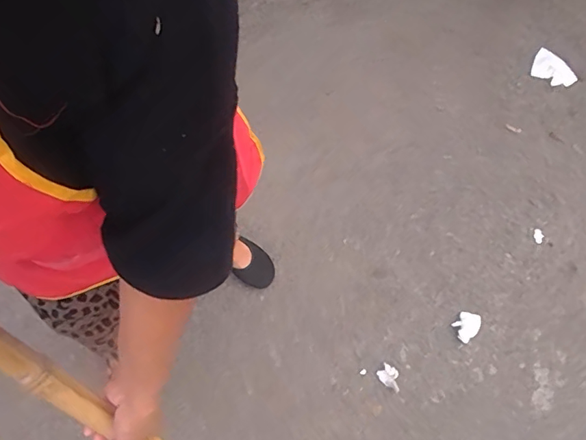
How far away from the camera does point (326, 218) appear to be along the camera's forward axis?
1312 millimetres

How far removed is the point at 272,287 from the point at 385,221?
360 mm

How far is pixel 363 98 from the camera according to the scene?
4.859 feet

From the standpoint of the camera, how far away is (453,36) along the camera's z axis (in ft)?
5.331

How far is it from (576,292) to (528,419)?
0.349 m

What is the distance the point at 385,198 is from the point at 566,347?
57.9 cm

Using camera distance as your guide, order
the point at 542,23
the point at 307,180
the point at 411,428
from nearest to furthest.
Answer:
the point at 411,428 → the point at 307,180 → the point at 542,23

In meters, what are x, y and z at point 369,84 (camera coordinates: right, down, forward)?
(0.237, -0.419, 1.502)

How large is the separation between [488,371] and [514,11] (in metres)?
1.245

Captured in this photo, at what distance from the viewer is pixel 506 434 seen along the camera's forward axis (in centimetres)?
113.8

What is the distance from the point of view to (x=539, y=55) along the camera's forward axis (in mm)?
1619

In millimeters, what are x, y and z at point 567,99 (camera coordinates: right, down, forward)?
(887, -389, 1569)

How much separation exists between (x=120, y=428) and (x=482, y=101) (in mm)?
1425

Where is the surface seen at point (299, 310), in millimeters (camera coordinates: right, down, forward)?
(17, 229, 1233)

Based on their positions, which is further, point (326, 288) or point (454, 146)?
point (454, 146)

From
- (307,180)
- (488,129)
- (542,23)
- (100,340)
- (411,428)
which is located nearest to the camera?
(100,340)

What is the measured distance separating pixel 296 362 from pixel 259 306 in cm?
16.6

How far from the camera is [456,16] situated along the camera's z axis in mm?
1666

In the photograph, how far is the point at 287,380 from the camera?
3.863ft

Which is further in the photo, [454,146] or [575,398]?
[454,146]

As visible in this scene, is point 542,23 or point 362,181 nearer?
point 362,181

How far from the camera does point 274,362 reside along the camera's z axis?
1.191 metres

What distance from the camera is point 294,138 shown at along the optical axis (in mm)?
1384
